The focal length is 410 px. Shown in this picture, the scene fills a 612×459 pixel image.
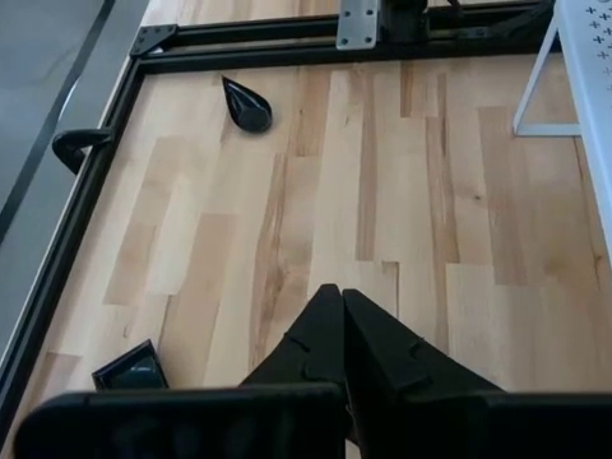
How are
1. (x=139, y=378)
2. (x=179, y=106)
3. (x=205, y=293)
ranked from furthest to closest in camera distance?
(x=179, y=106), (x=205, y=293), (x=139, y=378)

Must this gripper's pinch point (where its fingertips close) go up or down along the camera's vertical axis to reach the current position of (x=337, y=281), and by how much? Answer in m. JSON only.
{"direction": "down", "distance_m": 0.031}

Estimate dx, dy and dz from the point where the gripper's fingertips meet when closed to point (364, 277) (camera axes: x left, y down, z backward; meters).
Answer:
(-0.046, 0.027, -0.294)

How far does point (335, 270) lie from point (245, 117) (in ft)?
0.751

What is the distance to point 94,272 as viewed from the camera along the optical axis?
45.4 centimetres

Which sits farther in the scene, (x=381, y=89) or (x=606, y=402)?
(x=381, y=89)

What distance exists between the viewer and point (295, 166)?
1.564 ft

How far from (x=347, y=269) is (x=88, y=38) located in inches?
90.36

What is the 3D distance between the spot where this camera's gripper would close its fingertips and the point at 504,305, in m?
0.314

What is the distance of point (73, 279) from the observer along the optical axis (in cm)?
45.4

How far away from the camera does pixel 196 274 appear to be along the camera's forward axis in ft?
1.421

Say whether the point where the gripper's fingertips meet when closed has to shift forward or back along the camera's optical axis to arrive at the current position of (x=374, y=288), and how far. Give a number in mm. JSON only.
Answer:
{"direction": "forward", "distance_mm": 287}

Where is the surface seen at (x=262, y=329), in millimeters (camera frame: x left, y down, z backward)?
(42, 96, -396)

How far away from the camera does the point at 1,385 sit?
1.300ft

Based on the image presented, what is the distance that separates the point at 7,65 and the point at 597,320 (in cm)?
268.4

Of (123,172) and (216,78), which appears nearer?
(123,172)

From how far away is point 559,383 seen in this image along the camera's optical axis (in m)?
0.334

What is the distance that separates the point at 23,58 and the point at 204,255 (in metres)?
2.348

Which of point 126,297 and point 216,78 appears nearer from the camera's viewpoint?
point 126,297

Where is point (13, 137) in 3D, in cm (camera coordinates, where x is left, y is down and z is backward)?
(132.7, -41.9, -186.3)

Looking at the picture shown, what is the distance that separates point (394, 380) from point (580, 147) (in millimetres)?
475

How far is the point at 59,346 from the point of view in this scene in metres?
0.420

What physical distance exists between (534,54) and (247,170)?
0.377 meters

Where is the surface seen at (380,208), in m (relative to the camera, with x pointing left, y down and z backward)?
(-0.078, -0.022, -0.435)

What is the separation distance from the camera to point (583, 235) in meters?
0.388

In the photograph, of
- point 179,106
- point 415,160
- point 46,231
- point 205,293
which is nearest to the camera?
point 205,293

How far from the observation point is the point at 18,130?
1.875 meters
